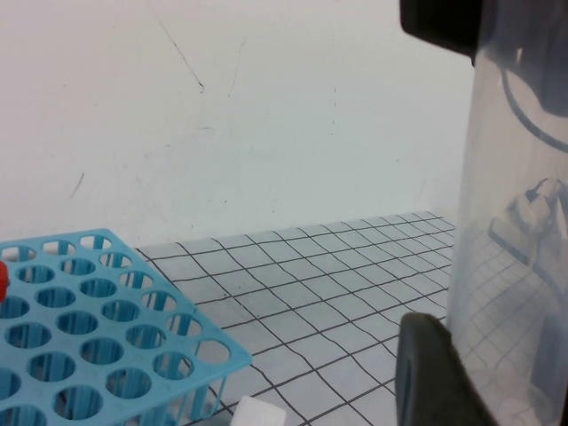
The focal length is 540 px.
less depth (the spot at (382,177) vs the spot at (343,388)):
the spot at (343,388)
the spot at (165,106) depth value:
52.1cm
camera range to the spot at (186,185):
57.7cm
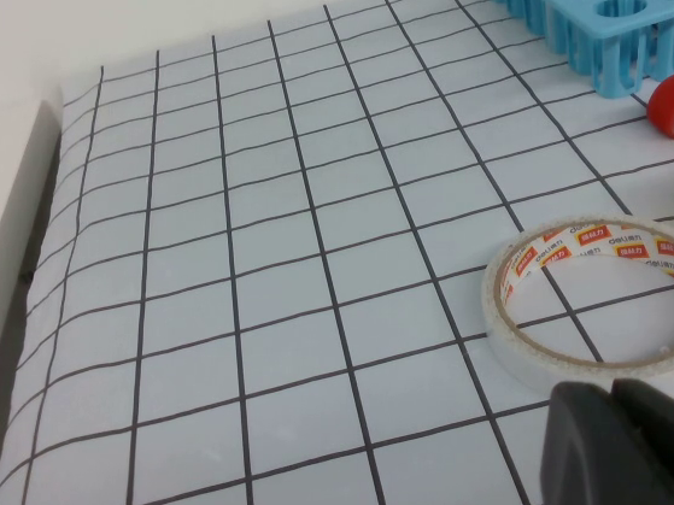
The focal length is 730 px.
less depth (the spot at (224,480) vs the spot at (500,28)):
the spot at (224,480)
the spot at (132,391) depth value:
31.7cm
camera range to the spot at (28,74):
55.2cm
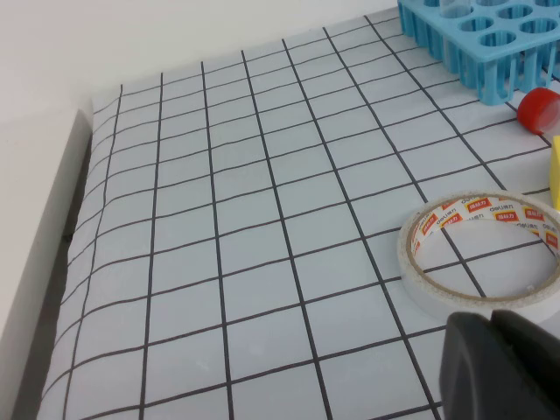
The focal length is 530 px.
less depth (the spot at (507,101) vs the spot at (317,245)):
the spot at (317,245)
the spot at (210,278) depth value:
33.3cm
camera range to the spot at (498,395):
7.9cm
